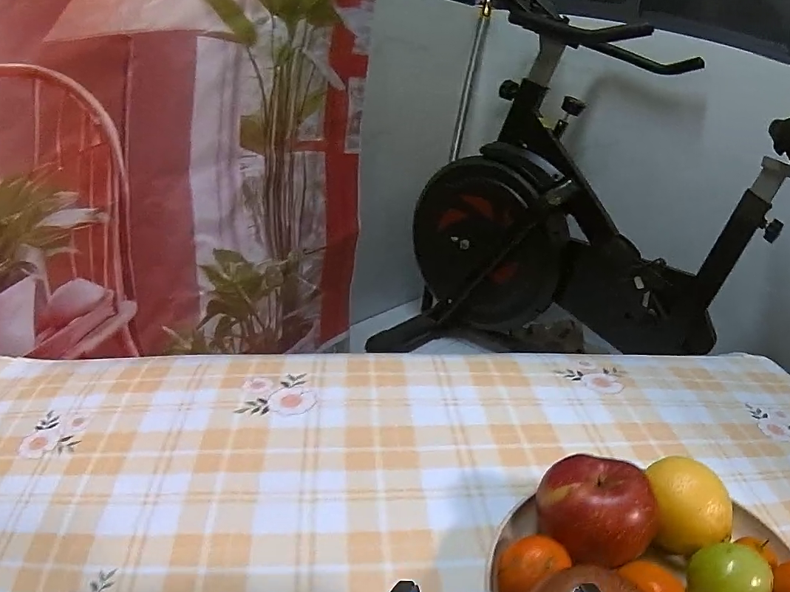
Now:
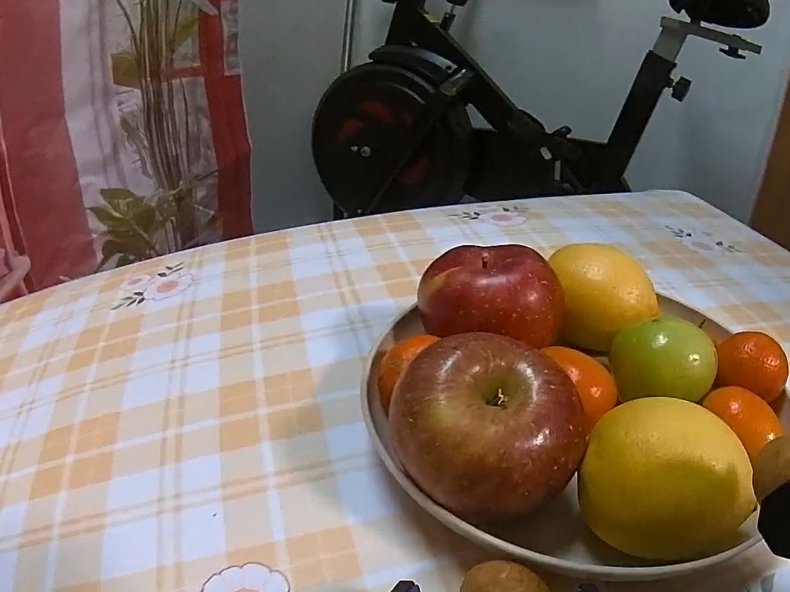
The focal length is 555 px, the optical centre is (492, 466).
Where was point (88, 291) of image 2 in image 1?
[209, 381]
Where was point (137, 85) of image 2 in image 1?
[261, 151]
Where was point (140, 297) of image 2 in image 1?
[264, 406]
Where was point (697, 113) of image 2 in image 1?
[786, 253]
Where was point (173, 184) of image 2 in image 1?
[282, 254]
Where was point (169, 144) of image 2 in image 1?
[284, 215]
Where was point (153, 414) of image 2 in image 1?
[284, 546]
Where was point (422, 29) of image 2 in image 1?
[534, 132]
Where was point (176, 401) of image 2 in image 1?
[305, 539]
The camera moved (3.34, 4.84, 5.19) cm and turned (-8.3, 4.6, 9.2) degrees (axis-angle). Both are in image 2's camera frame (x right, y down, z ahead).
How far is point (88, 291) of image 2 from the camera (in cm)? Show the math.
Same point in image 1: (209, 381)
Lens distortion: too large to triangulate
Depth by eye ~ 32.1 cm
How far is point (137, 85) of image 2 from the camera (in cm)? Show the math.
Same point in image 1: (261, 151)
Lens distortion: too large to triangulate
Depth by eye ~ 51.6 cm
